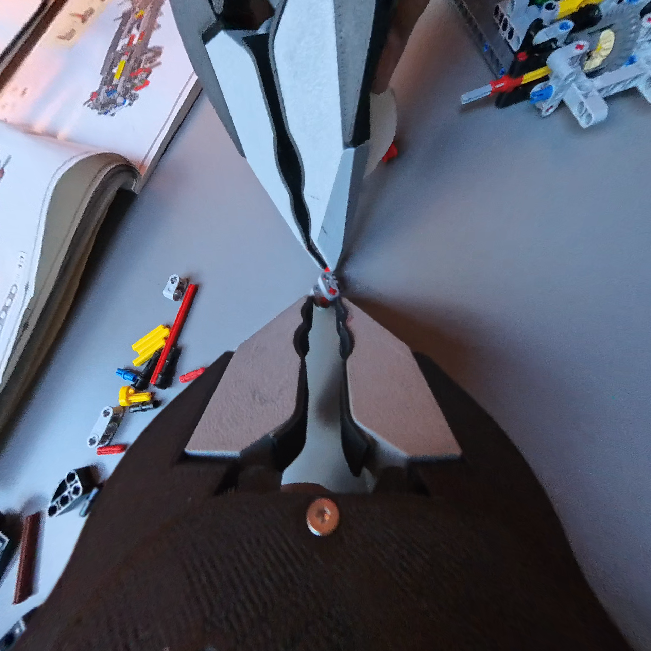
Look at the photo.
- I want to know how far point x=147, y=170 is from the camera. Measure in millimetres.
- Its depth is about 199 millimetres.
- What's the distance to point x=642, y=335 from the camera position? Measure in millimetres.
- Close to 126 millimetres.
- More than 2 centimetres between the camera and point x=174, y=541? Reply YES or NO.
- YES
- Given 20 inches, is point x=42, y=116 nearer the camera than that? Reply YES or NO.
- YES
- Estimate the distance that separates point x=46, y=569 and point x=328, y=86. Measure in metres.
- Approximately 0.265 metres.
